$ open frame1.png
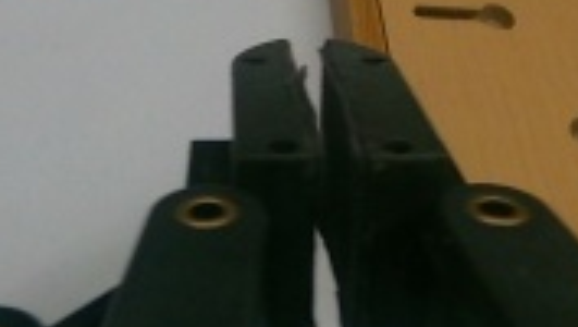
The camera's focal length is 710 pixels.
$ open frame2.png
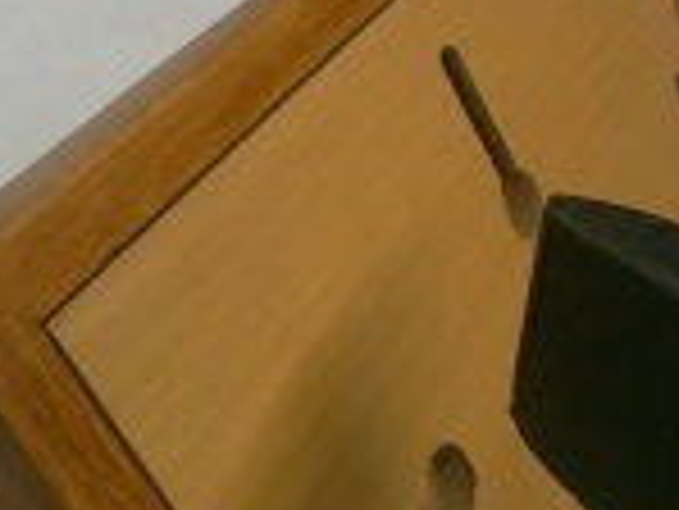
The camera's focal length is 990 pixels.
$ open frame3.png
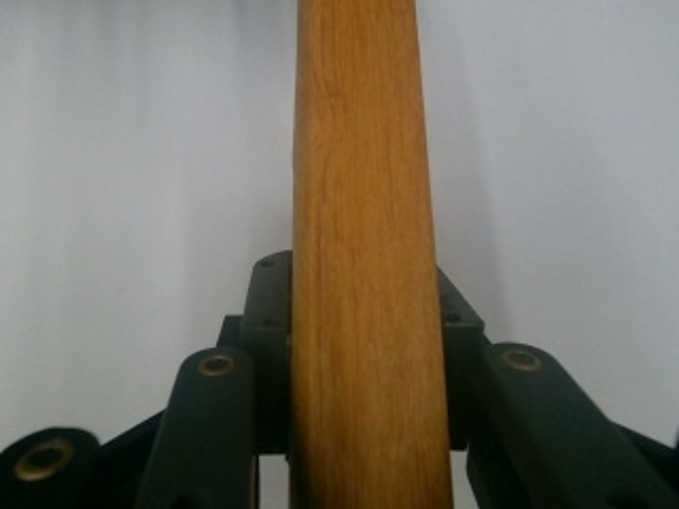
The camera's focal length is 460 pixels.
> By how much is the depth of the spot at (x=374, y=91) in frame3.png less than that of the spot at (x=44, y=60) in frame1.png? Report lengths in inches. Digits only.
4.8
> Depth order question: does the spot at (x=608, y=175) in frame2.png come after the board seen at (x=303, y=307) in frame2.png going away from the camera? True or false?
true
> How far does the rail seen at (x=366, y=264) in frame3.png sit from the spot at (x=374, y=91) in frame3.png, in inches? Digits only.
1.2
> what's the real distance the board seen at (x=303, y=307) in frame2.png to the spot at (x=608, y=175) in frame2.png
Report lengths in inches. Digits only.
3.6
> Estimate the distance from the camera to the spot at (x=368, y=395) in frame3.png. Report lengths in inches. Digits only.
2.7
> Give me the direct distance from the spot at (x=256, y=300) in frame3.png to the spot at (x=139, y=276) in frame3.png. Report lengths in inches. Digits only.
6.3
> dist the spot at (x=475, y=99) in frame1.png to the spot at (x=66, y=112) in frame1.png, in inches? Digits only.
4.4
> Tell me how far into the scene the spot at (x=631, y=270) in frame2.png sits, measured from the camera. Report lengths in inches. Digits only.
3.8
